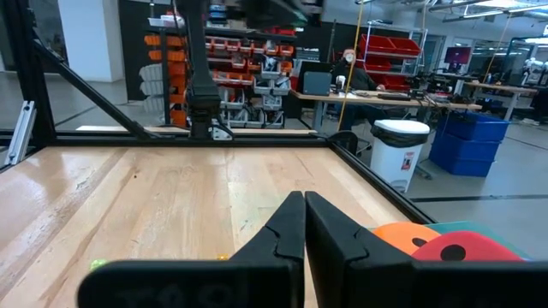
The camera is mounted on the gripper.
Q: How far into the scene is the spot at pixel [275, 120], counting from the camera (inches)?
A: 92.2 in
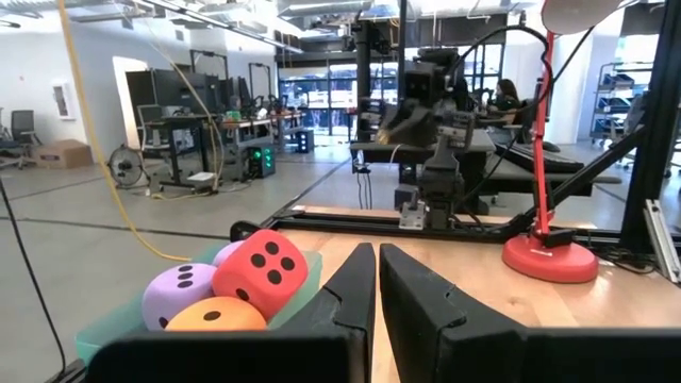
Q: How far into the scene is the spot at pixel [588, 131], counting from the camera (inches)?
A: 200.1 in
